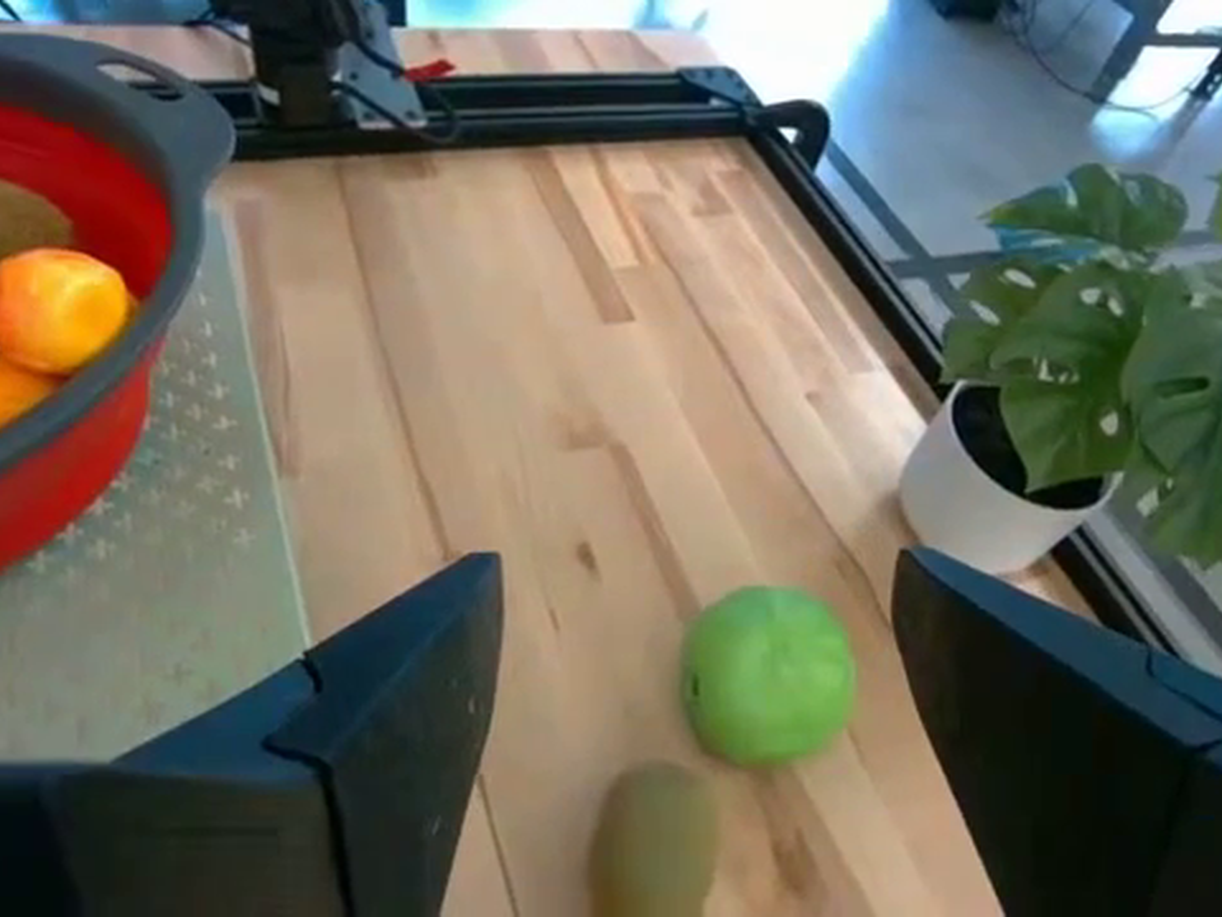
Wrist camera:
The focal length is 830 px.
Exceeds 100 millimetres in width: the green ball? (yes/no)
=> no
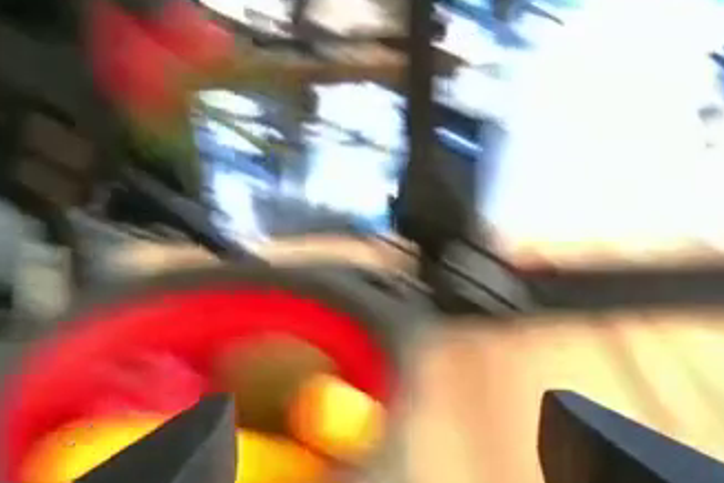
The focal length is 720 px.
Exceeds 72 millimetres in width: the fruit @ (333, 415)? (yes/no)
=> no
